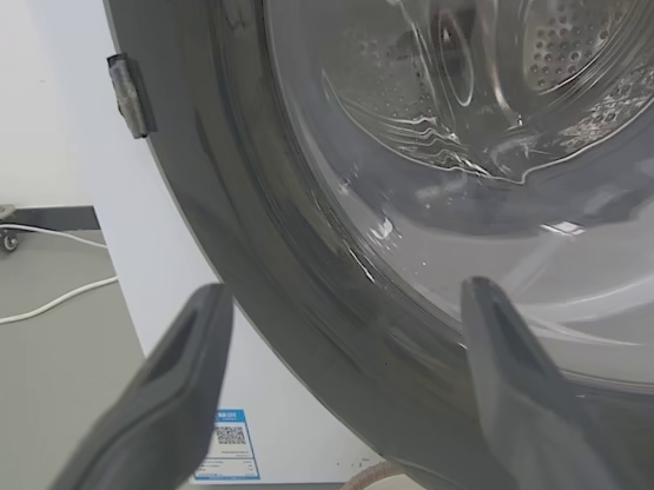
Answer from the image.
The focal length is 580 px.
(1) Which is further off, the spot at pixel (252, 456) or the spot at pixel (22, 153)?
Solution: spot at pixel (22, 153)
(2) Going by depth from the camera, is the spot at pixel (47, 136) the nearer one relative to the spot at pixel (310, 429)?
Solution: nope
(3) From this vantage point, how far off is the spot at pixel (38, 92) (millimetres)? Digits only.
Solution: 1011
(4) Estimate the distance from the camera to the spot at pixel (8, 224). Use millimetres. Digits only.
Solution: 1134
